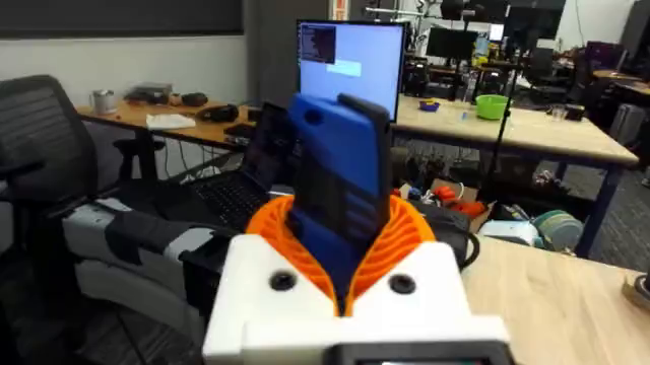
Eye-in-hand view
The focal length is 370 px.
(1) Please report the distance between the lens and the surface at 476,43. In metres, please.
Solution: 4.98m
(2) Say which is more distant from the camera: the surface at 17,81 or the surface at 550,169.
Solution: the surface at 550,169
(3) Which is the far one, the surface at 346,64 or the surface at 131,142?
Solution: the surface at 131,142
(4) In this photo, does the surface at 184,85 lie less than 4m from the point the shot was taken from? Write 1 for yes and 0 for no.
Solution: 1
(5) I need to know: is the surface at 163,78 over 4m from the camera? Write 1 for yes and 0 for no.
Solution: 0
